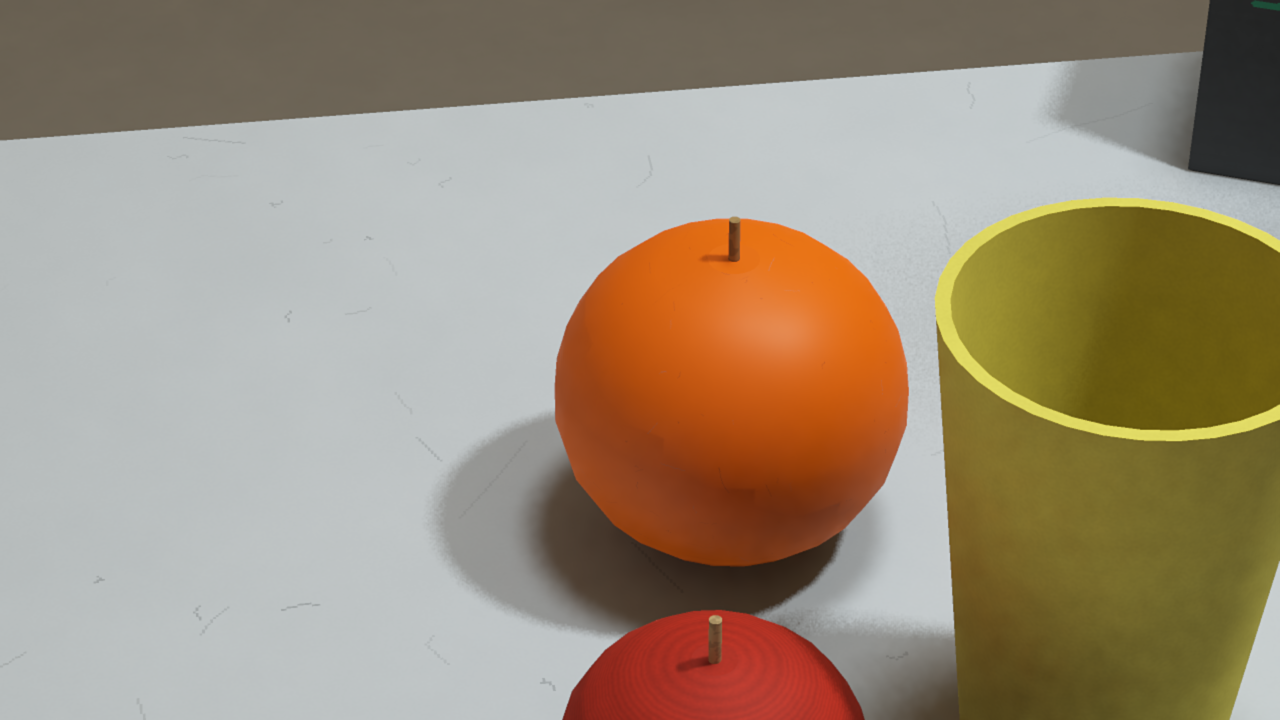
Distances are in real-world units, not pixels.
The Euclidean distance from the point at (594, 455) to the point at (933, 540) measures 87 mm.
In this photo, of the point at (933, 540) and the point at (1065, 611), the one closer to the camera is the point at (1065, 611).
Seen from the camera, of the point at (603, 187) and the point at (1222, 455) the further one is the point at (603, 187).
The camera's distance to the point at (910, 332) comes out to 757 mm.
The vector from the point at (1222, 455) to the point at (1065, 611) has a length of 50 mm.
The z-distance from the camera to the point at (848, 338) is 651 mm.
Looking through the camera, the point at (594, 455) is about 658 mm away.
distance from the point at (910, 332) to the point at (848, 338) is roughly 108 mm
